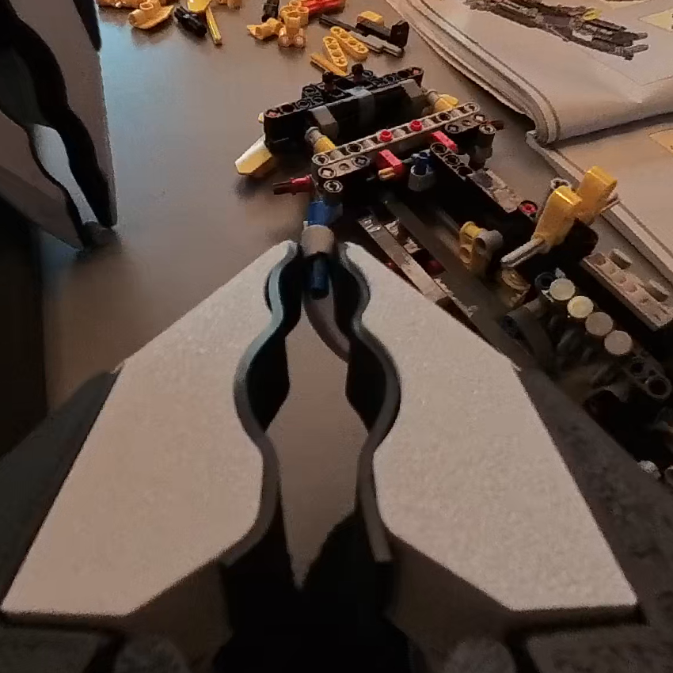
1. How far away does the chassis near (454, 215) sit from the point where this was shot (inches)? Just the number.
10.3
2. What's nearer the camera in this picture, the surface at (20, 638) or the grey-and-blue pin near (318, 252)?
surface at (20, 638)
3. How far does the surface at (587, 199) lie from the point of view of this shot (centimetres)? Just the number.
20.4
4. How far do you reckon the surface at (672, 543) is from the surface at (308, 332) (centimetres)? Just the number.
17.2
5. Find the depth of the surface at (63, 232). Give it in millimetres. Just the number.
237
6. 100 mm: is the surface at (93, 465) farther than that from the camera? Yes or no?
No.
